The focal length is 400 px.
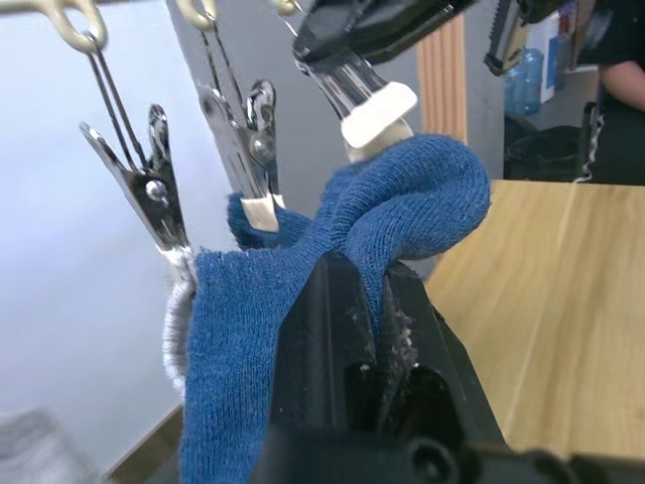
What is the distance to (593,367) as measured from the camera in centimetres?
26.7

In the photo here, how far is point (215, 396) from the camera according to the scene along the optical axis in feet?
0.312

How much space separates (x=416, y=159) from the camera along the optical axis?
103 mm

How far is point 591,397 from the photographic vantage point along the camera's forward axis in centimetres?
25.1

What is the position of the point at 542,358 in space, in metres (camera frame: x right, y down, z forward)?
(0.157, 0.078, 0.281)

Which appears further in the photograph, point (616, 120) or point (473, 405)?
point (616, 120)

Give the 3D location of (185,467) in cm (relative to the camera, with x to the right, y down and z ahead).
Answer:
(-3.0, 5.0, 9.1)

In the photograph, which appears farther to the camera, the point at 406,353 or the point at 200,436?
the point at 200,436

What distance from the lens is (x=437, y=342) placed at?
0.068 meters

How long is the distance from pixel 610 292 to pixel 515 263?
0.077 m

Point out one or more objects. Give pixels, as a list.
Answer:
- grey metal clips (253, 141)

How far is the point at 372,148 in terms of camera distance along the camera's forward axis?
0.403ft

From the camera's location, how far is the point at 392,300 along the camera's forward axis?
77mm

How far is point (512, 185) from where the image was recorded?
0.500m

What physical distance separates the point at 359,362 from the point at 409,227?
43 mm

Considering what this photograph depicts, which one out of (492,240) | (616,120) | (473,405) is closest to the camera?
(473,405)

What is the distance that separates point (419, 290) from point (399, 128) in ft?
0.196
